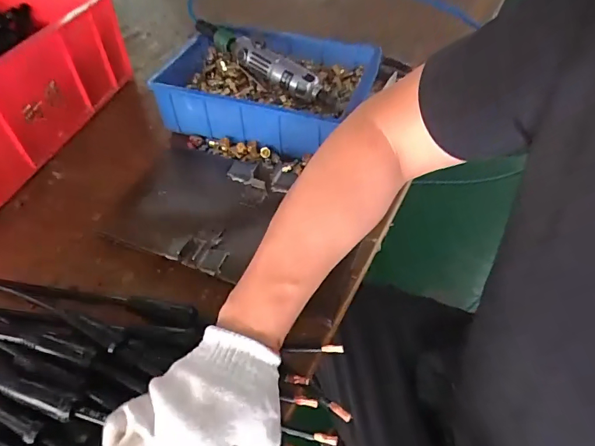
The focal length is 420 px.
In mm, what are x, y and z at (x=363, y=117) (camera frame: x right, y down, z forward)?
(61, -98, 387)

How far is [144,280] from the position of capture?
1.476 feet

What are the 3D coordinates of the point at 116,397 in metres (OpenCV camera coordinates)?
(-0.152, 0.146, 0.343)

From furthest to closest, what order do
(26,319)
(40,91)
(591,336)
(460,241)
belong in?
1. (460,241)
2. (40,91)
3. (26,319)
4. (591,336)

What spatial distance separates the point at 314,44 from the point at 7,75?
41.0 cm

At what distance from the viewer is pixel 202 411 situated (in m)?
0.289

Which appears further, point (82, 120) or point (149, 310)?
point (82, 120)

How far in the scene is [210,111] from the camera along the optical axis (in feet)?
1.825

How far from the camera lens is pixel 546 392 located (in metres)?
0.300

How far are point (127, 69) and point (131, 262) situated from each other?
428mm

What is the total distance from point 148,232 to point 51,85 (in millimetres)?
282

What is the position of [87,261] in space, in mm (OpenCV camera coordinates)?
(-244, 44, 473)

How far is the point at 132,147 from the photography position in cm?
59.2

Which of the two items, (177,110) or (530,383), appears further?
(177,110)

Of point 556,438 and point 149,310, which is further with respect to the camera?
point 149,310

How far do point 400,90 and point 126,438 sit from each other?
14.12 inches

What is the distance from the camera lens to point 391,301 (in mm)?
603

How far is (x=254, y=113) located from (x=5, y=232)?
1.176 feet

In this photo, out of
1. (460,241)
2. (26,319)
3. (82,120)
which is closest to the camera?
(26,319)

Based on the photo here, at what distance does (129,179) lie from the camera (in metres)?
0.527

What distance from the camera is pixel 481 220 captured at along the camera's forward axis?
1.266m

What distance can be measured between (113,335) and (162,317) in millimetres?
54

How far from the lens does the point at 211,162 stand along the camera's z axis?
1.827 ft
